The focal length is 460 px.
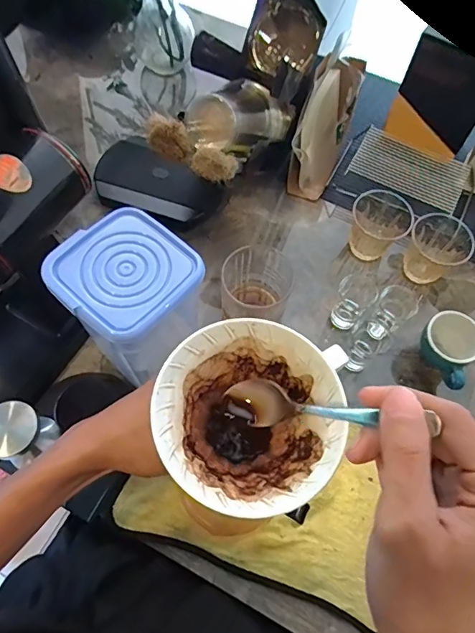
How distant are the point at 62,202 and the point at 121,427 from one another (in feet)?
0.802

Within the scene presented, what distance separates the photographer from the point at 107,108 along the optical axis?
94.2 cm

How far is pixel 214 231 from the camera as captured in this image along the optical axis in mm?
639

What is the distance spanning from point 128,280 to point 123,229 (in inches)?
1.92

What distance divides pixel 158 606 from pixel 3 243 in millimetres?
340

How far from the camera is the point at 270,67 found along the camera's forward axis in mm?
632

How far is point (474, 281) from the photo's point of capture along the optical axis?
0.617 metres

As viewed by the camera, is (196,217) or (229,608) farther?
(196,217)

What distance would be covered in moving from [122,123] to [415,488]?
980 millimetres

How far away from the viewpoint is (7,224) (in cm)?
40.9

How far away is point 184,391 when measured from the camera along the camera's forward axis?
290 mm

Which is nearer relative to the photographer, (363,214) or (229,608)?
(229,608)

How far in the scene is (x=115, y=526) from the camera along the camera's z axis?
1.545 feet

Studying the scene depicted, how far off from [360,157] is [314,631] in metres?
0.576

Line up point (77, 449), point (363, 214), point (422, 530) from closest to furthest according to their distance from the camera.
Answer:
point (422, 530) → point (77, 449) → point (363, 214)

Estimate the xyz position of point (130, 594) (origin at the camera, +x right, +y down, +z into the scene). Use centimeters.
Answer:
(-8.9, 23.3, 38.3)

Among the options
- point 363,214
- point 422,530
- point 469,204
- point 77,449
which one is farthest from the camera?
point 469,204

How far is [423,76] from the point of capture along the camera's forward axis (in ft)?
2.001

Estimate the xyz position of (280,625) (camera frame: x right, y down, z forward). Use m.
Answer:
(0.040, 0.292, 0.433)

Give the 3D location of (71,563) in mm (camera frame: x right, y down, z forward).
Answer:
(-155, 230, 427)

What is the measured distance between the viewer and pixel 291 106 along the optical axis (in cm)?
63.5

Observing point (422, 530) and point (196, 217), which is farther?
point (196, 217)

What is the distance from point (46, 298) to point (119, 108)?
57.0 centimetres
